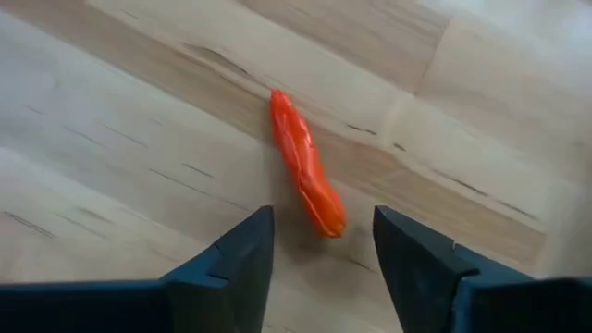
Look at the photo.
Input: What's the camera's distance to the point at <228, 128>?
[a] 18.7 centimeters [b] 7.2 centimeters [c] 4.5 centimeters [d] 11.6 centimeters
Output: d
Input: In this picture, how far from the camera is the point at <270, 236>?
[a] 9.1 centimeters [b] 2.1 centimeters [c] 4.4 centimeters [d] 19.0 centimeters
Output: a
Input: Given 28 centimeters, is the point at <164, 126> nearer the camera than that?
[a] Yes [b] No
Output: a
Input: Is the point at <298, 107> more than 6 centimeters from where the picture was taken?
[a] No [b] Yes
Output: b
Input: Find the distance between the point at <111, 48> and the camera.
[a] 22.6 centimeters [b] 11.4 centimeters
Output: b
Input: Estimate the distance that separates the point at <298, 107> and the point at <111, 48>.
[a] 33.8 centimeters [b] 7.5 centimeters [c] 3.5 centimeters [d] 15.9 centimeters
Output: b
